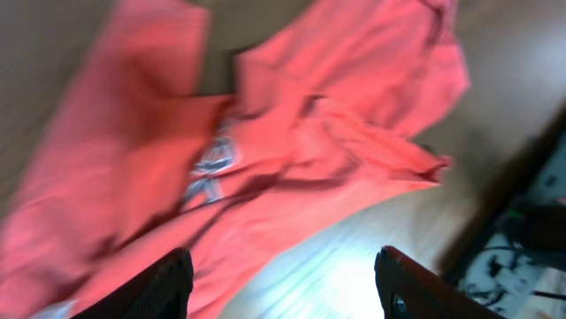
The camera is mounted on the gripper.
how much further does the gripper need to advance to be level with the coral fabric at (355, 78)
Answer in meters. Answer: That'd be 0.242 meters.
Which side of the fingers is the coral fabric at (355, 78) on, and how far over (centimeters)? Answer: Should be 7.5 centimeters to the right.
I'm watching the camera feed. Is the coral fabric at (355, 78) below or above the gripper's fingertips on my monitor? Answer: In the photo, the coral fabric at (355, 78) is above the gripper's fingertips.
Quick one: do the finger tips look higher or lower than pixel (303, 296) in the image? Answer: In the image, the finger tips appear higher than pixel (303, 296).
